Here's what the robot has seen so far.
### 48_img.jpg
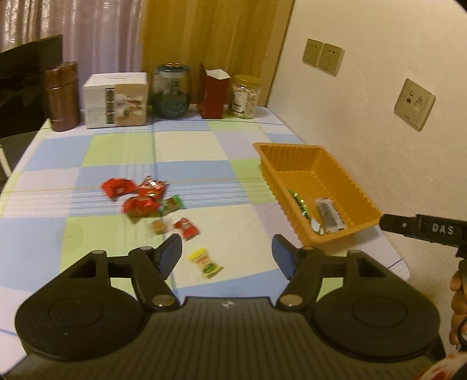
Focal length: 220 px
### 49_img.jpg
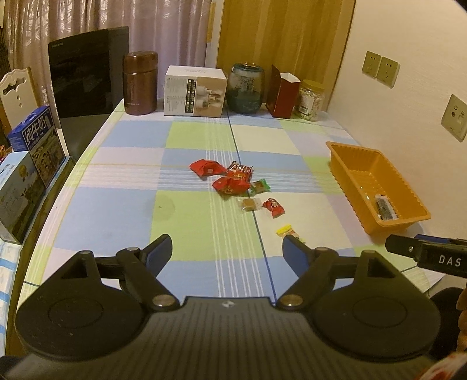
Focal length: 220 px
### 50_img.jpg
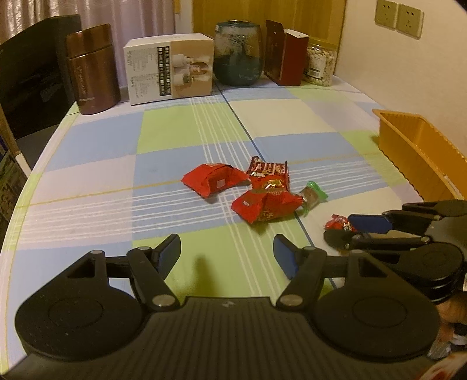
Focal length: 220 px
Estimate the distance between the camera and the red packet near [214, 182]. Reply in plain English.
Around 24.4 centimetres.
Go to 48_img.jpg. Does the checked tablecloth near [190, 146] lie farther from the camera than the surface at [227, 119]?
Nope.
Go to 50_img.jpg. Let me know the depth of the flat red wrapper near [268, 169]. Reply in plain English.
27.1 centimetres from the camera.
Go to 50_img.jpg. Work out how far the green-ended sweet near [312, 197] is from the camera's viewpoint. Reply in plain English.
It's about 23.6 centimetres away.
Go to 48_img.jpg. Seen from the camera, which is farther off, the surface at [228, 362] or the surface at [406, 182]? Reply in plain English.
Looks like the surface at [406, 182].
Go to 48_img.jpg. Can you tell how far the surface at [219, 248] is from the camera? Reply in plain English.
Estimated at 34.0 centimetres.
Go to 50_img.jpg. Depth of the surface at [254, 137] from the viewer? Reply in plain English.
34.6 centimetres, roughly.
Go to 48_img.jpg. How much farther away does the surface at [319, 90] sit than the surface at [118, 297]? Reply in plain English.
Looks like 53.5 centimetres.
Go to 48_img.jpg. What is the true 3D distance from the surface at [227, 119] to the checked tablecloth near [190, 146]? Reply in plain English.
About 22.7 centimetres, straight-line.
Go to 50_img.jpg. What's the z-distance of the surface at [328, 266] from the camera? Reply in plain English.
The surface at [328, 266] sits about 8.5 centimetres away.
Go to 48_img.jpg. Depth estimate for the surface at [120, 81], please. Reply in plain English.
It's about 51.0 centimetres away.
